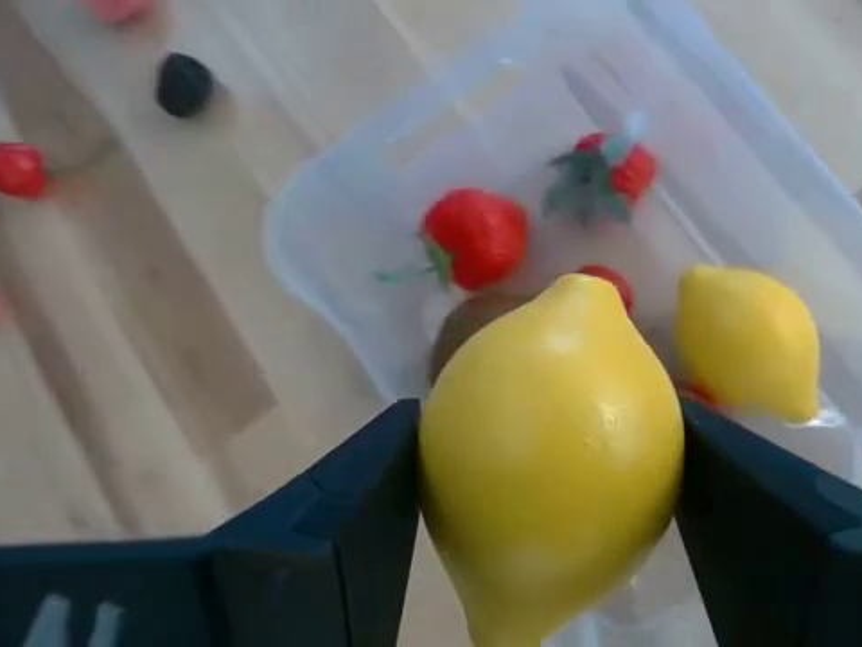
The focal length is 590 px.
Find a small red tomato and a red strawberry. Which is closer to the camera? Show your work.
Small red tomato: at (13, 173), depth ~ 25.9 cm
Red strawberry: at (609, 169), depth ~ 22.8 cm
Comparison: 22.8 < 25.9
Closer: red strawberry
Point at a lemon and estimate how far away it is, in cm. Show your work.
Position in the image: (552, 419)
Edges: (468, 339), (616, 584)
Apparent size = sqrt((616 - 468)**2 + (584 - 339)**2) = 286 px
Real size ~ 4.3 cm
Depth = focal length * real size / apparent size = 590 * 4.3 / 286 = 8.9 cm
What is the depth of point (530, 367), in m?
0.09
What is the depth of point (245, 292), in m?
0.26
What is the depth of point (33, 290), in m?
0.27
